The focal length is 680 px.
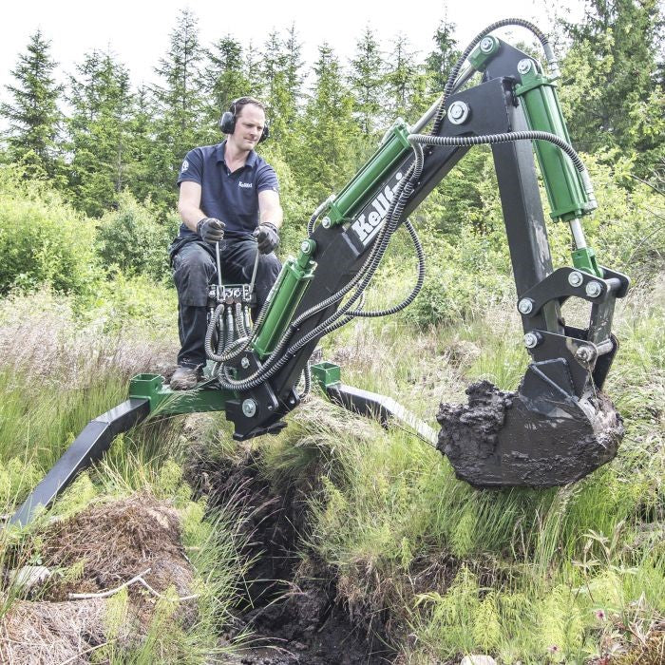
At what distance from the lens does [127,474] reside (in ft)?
10.6

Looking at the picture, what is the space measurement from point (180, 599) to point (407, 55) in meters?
22.1

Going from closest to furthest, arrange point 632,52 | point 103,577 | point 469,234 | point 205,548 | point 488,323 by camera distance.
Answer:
point 103,577 < point 205,548 < point 488,323 < point 469,234 < point 632,52

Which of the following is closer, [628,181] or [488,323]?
[488,323]

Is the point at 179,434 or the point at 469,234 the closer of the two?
the point at 179,434

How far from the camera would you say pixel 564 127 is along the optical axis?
212 centimetres

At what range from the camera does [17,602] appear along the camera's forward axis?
205 cm

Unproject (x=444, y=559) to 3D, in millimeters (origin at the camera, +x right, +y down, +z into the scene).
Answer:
(418, 848, 2527)

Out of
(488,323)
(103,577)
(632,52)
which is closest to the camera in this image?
(103,577)

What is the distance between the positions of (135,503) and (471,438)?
136 cm

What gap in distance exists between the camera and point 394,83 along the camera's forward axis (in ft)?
58.4

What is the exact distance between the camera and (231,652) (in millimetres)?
2617

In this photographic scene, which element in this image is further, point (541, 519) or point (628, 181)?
point (628, 181)

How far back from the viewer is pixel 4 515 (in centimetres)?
269

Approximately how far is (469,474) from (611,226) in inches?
185

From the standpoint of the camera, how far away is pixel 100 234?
17.0m

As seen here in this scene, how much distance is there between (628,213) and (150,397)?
488cm

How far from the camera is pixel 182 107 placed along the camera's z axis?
2747 cm

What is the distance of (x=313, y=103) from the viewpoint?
24.1 meters

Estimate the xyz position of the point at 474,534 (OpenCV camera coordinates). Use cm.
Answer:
(52, 74, 248)

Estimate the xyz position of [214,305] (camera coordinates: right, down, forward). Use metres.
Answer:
(-0.63, -0.14, 3.57)

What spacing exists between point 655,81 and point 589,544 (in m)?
19.6

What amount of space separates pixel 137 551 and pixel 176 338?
10.5 feet
